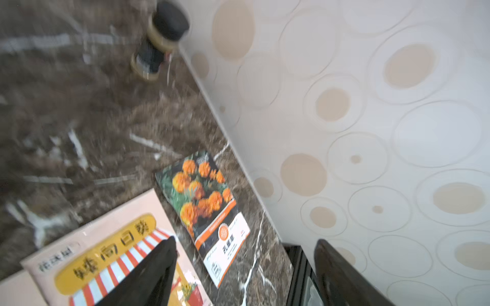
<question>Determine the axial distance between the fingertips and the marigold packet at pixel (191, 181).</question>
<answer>~16.5 cm.</answer>
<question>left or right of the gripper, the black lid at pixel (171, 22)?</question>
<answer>Left.</answer>
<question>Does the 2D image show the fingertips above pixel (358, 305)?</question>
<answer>Yes.</answer>
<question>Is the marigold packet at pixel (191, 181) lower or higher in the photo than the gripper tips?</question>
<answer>Higher.</answer>
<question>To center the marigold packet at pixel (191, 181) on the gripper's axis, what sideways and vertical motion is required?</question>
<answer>Left 8.2 cm and down 7.5 cm.</answer>
